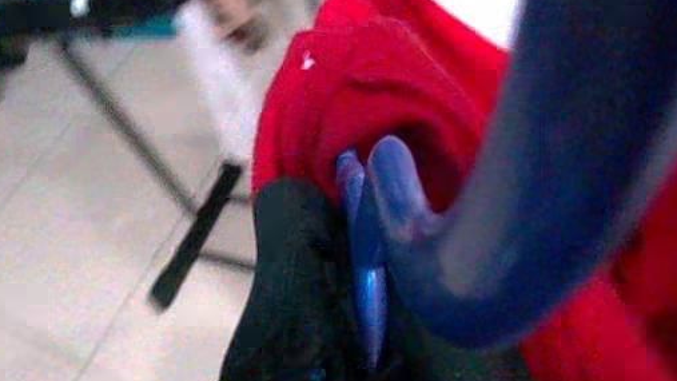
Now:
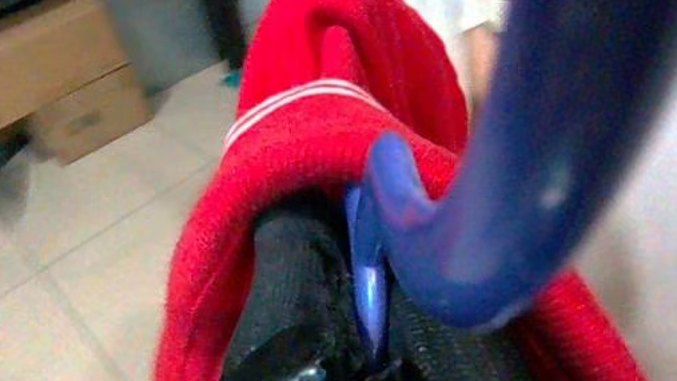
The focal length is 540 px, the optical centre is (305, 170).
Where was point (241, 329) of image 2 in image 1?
on the gripper
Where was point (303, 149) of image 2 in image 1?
moved
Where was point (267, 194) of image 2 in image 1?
moved
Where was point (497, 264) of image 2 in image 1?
on the gripper
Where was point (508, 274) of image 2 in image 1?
on the gripper
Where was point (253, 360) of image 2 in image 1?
on the gripper
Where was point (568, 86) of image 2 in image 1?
on the gripper
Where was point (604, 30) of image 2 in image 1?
on the gripper
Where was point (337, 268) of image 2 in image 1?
on the gripper
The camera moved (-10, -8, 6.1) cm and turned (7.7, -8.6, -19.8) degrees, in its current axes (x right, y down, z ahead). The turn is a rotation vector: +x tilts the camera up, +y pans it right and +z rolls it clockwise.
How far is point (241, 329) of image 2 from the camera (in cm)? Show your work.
In image 1: it moves with the camera, so can't triangulate
Depth by eye: about 6.6 cm
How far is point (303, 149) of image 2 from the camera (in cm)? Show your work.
In image 1: it moved, so can't triangulate
Depth by eye: about 8.3 cm
